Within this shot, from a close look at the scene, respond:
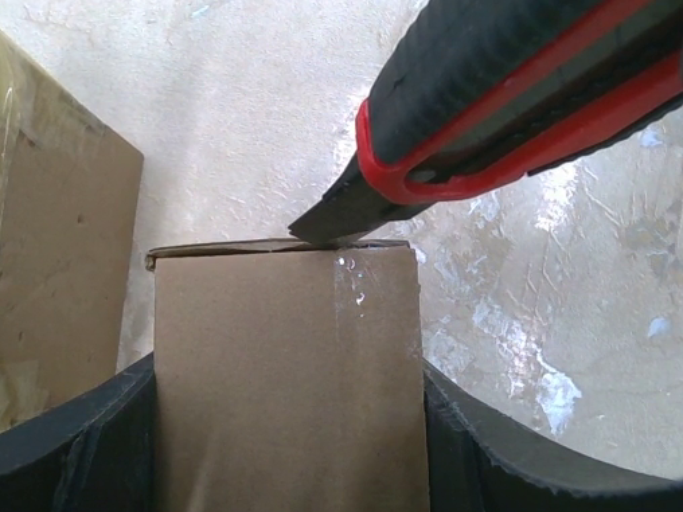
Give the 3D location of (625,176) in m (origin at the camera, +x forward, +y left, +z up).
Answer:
(0.216, -0.115, 0.032)

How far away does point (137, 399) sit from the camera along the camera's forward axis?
0.347 feet

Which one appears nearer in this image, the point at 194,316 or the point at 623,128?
the point at 623,128

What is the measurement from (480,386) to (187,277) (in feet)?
0.448

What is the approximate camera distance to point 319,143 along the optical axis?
22.7 centimetres

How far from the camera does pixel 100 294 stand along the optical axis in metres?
0.203

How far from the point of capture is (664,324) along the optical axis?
0.678 feet

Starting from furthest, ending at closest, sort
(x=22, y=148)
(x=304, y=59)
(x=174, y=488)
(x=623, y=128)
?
(x=304, y=59) > (x=22, y=148) > (x=174, y=488) > (x=623, y=128)

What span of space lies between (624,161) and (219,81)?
0.174m

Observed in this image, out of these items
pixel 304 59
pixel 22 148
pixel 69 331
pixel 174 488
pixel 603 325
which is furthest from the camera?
pixel 304 59

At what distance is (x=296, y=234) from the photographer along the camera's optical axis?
115 mm

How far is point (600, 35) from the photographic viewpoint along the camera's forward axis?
5.1cm

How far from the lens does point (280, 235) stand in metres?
0.222

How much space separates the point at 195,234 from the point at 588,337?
6.54 inches

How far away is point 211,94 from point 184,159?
0.031 m

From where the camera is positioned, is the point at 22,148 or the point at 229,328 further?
the point at 22,148

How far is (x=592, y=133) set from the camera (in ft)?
0.213

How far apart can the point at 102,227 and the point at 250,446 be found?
0.130 meters

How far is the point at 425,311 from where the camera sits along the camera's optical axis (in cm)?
21.3

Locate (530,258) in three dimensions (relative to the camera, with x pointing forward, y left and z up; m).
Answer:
(0.214, -0.076, -0.001)

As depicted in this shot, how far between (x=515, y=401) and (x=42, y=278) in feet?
0.582

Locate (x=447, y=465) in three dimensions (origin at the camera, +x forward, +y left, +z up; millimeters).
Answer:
(98, -20, -40)

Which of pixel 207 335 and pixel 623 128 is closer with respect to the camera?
pixel 623 128
